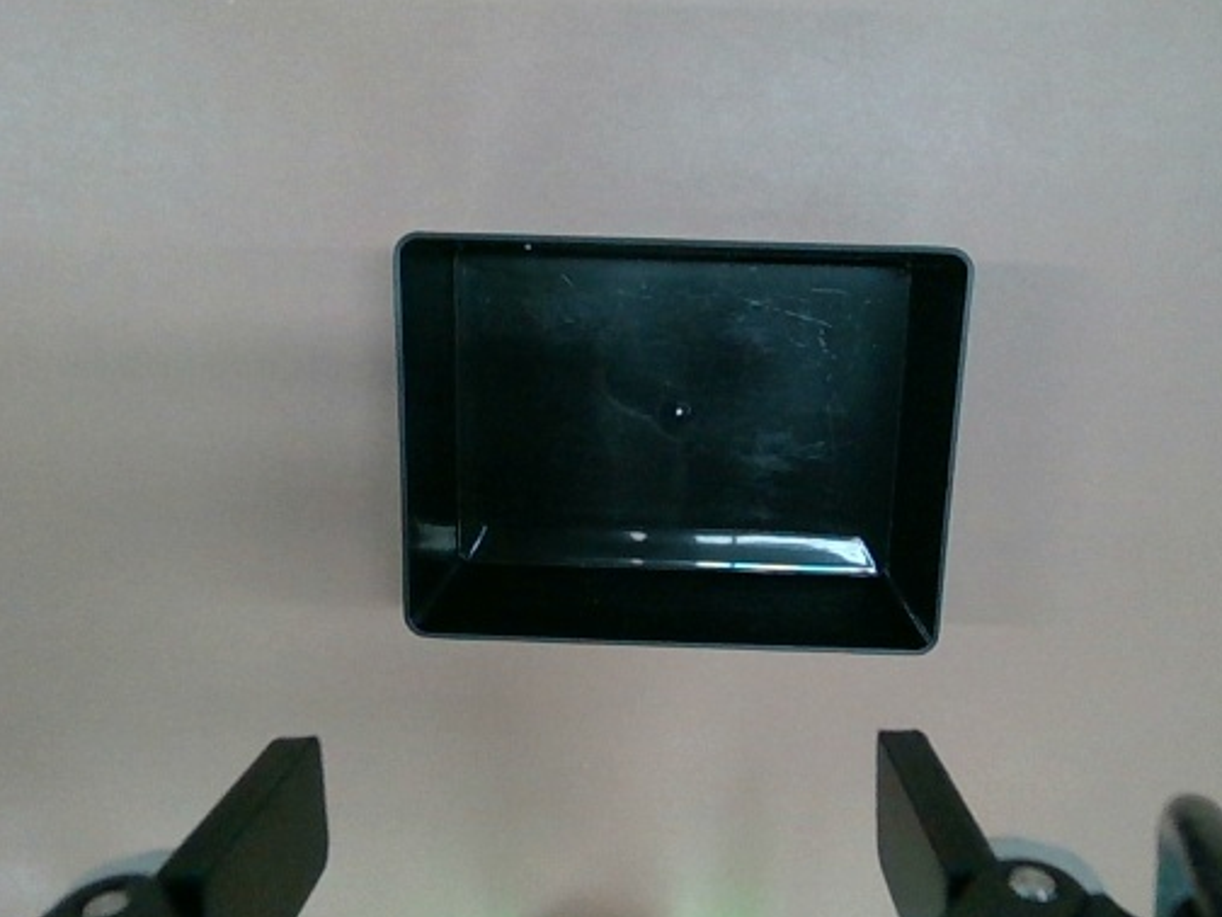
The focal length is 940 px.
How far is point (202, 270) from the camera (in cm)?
62.7
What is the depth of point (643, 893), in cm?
71.1
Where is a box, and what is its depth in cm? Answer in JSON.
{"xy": [432, 428], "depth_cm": 59.9}
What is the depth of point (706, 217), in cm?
60.9
